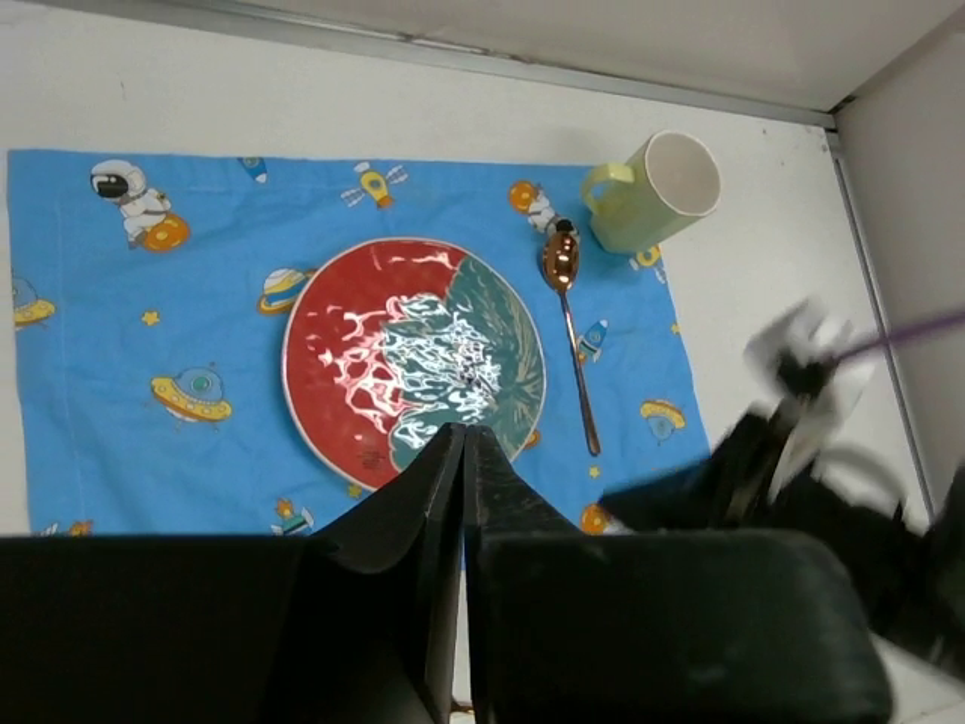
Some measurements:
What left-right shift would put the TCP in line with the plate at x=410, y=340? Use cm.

left by 5.6cm

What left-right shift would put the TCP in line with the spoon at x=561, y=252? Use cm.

right by 7.8cm

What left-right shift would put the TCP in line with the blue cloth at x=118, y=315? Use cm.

left by 25.7cm

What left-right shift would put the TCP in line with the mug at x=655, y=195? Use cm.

right by 14.8cm

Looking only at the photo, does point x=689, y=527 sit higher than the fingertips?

no

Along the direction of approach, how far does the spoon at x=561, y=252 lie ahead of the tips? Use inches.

about 13.9in

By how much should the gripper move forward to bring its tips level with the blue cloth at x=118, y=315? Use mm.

about 214mm

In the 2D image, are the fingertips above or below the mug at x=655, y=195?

below

